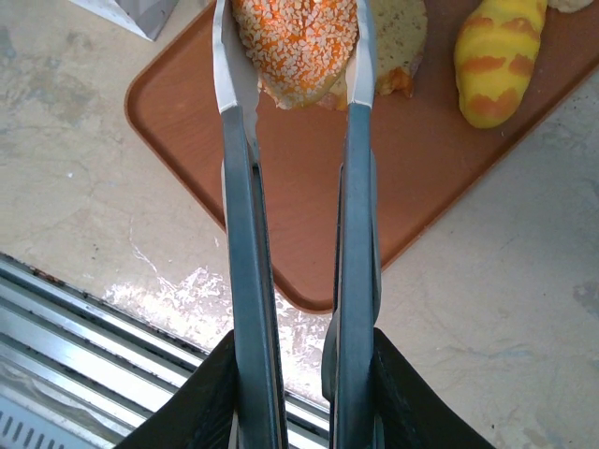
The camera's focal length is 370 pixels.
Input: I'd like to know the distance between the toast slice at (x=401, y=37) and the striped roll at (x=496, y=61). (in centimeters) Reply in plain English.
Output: Measured point to point, the toast slice at (x=401, y=37) and the striped roll at (x=496, y=61) are 7cm apart.
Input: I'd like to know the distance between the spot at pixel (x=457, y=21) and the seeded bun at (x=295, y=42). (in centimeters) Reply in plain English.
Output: Measured point to point, the spot at pixel (x=457, y=21) and the seeded bun at (x=295, y=42) are 23cm apart.
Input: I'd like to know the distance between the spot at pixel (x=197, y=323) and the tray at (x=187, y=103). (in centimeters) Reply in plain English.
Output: Measured point to point, the spot at pixel (x=197, y=323) and the tray at (x=187, y=103) are 19cm apart.
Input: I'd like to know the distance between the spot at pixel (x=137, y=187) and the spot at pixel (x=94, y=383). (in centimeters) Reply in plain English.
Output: Measured point to point, the spot at pixel (x=137, y=187) and the spot at pixel (x=94, y=383) are 18cm apart.
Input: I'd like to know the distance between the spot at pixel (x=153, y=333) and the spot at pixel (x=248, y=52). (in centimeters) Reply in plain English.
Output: Measured point to point, the spot at pixel (x=153, y=333) and the spot at pixel (x=248, y=52) are 27cm apart.
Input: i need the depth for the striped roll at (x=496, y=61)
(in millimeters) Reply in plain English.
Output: In camera coordinates, the striped roll at (x=496, y=61) has a depth of 264mm.
